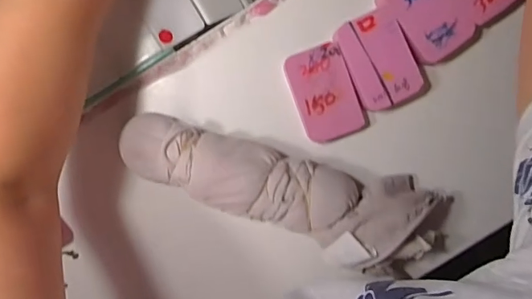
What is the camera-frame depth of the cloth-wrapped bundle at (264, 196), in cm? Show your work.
Opposite edges: (120, 155), (436, 232)
Physical span parallel to the image plane ≈ 24.5 cm
Span in pixels = √((436 − 120)² + (232 − 155)²) = 325 px
Focal length ≈ 450 px
Depth = focal length × physical span / span in pixels = 450 × 24.5 / 325 = 33.9 cm
